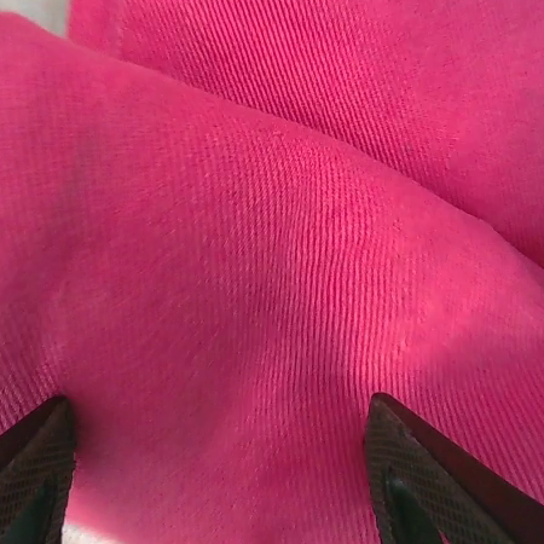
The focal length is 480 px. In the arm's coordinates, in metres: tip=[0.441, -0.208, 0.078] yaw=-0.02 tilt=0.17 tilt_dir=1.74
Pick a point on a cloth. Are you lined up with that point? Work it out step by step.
Cloth: pixel (288, 192)
Going straight down, the gripper lands at: (220, 415)
Error right in the image ≈ 0.014 m
Error up in the image ≈ 0.043 m
Image right, in the arm's axes = (cos(yaw), sin(yaw)) = (cos(-0.02), sin(-0.02)) = (1.000, -0.020)
Image up, in the arm's axes = (-sin(yaw), cos(yaw)) = (0.020, 1.000)
Move = error right * image right + error up * image up = 0.014 * (1.000, -0.020) + 0.043 * (0.020, 1.000) = (0.015, 0.043) m
New position = tip + move = (0.441, -0.208) + (0.015, 0.043) = (0.456, -0.165) m
Distance to move = sqrt(0.015^2 + 0.043^2) = 0.046 m
Lined up (within 0.02 m)? 0.046 >= 0.02, so no
